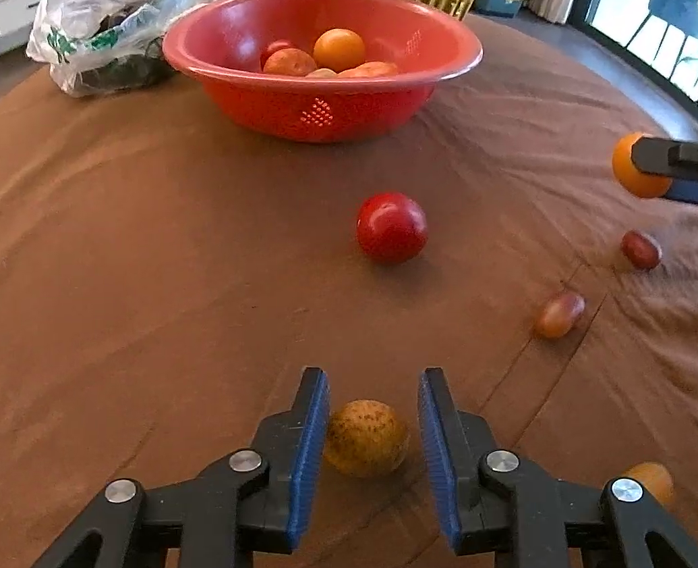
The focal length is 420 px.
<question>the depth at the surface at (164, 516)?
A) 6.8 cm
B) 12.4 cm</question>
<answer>A</answer>
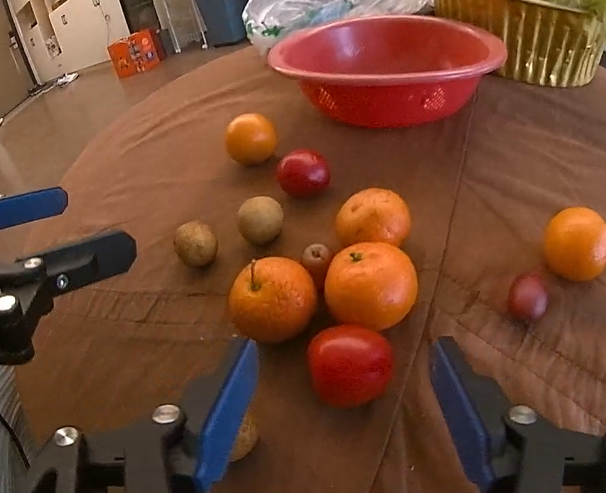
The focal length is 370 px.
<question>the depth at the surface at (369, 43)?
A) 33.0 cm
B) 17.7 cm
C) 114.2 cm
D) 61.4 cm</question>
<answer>A</answer>
